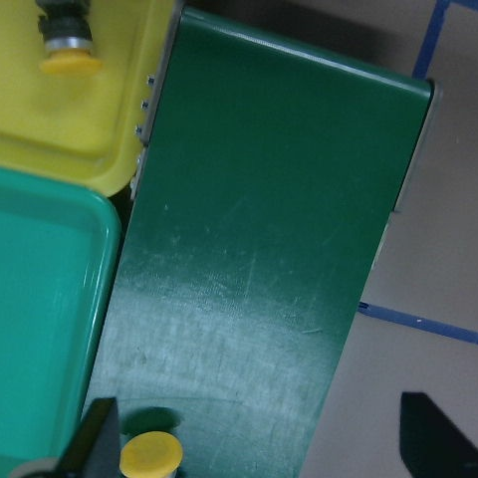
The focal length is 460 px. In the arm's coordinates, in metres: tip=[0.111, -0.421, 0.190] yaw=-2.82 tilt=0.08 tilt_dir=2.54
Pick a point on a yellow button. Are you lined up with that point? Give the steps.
Yellow button: pixel (73, 60)
Going straight down, the gripper lands at: (231, 301)
Gap right in the picture ≈ -0.094 m
Gap up in the picture ≈ 0.148 m
Picture right, in the arm's axes = (cos(yaw), sin(yaw)) = (cos(-2.82), sin(-2.82)) = (-0.949, -0.316)
Picture up, in the arm's axes = (-sin(yaw), cos(yaw)) = (0.316, -0.949)
Move = gap right × picture right + gap up × picture up = -0.094 × (-0.949, -0.316) + 0.148 × (0.316, -0.949) = (0.136, -0.111) m
Goal = tip + move = (0.111, -0.421) + (0.136, -0.111) = (0.247, -0.532) m
Length of the move = √(0.136² + (-0.111)²) = 0.176 m
Lined up (within 0.02 m)? 0.176 ≥ 0.02, so no
